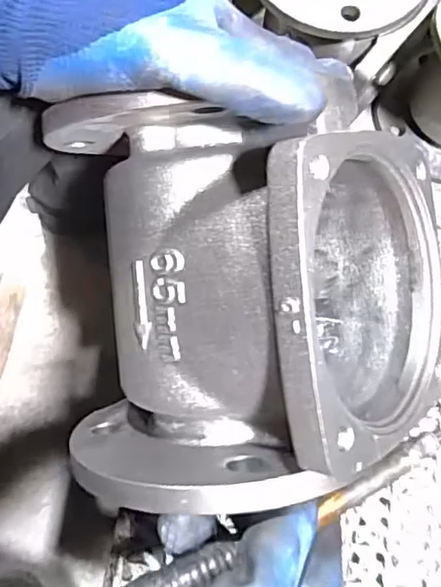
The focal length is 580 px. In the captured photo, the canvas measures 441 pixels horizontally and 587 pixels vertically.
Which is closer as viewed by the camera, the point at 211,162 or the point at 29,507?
the point at 211,162

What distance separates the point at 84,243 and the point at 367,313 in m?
0.391

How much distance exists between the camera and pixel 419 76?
2.140 ft

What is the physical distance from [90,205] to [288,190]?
0.316 meters

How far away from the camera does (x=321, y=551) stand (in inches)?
11.85

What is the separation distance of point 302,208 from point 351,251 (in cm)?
14.1

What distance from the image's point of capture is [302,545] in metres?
0.274

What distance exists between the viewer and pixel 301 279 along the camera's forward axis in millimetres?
235

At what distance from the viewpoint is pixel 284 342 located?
24.3 cm

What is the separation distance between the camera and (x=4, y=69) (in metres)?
0.241

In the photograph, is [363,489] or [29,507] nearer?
[363,489]

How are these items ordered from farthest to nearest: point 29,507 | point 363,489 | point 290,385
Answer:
point 29,507 > point 363,489 > point 290,385

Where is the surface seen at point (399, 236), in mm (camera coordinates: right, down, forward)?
(107, -37, 347)

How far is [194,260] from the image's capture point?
0.277 metres

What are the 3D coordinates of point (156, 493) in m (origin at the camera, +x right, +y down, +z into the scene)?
(-0.029, 0.087, 0.276)

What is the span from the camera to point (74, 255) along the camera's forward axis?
2.168 feet

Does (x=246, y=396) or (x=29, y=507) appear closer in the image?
(x=246, y=396)

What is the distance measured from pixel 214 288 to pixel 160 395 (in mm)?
73

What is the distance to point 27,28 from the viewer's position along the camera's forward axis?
222 mm

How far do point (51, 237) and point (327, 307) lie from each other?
15.56 inches

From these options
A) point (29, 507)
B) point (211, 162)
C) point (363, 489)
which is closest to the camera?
point (211, 162)

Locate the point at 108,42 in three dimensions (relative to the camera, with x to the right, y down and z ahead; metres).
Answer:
(-0.045, -0.101, 0.219)

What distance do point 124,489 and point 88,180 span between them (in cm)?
26.5
